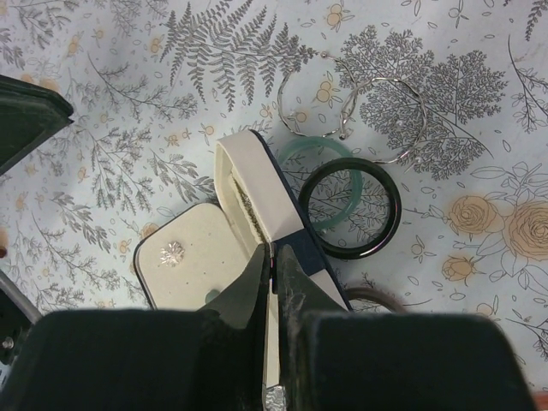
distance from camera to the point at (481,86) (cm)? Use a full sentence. From the lens, the point at (481,86) is about 22.6cm away.
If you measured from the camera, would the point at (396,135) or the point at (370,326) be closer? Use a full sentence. When the point at (396,135) and the point at (370,326) are compared by distance to the camera, the closer is the point at (370,326).
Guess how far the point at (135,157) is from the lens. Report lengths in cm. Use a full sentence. The point at (135,157) lies at roughly 34.0cm from the camera.
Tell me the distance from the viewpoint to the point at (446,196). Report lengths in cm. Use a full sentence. Seen from the camera, the point at (446,196) lies at a depth of 23.7cm.
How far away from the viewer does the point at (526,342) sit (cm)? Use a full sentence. The distance between the lens and the point at (526,342) is 22.3cm.
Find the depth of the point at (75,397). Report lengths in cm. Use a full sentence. The camera is separated from the point at (75,397) by 3.0cm.
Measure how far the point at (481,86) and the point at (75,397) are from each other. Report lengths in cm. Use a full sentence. The point at (75,397) lies at a distance from the point at (481,86) of about 27.2cm.
